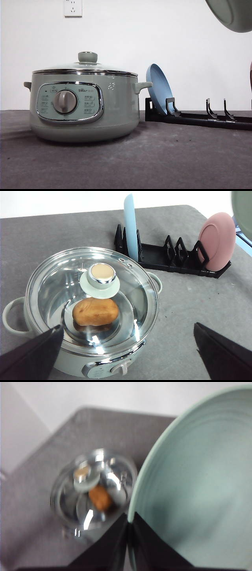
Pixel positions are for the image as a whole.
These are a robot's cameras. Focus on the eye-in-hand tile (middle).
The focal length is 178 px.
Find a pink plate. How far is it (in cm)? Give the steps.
Location: (217, 240)
Edge pixels: (212, 215), (225, 266)
Apparent size = √((225 − 212)² + (266 − 215)²) = 53 px
True size ≈ 17.9 cm
Depth = focal length × true size / apparent size = 178 × 17.9 / 53 = 60.1 cm
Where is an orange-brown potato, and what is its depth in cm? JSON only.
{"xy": [95, 311], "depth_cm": 35.9}
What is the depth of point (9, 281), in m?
0.46
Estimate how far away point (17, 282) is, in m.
0.47
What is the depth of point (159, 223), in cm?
84.2
